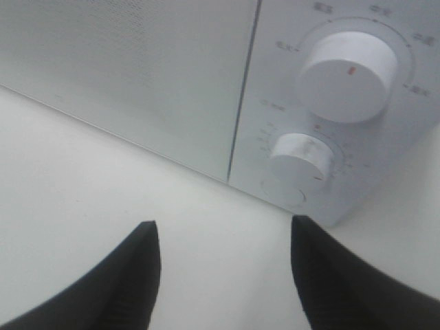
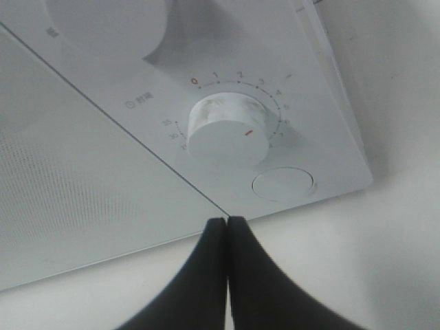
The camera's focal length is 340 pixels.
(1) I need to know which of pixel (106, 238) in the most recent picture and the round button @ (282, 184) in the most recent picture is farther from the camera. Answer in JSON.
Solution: {"value": "pixel (106, 238) in the most recent picture"}
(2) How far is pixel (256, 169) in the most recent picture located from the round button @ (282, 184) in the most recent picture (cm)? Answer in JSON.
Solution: {"value_cm": 2.1}
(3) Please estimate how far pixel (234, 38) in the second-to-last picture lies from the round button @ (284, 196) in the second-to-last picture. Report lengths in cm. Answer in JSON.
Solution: {"value_cm": 14.7}
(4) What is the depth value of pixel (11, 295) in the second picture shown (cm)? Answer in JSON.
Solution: {"value_cm": 35.8}
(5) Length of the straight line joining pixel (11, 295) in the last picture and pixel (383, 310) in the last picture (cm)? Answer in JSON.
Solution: {"value_cm": 35.5}
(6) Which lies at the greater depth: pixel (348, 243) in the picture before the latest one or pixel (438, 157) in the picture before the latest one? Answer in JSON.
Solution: {"value": "pixel (438, 157) in the picture before the latest one"}
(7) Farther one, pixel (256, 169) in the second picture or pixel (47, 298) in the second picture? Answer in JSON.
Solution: {"value": "pixel (47, 298) in the second picture"}
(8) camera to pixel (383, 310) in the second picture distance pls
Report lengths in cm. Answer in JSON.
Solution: {"value_cm": 18.1}
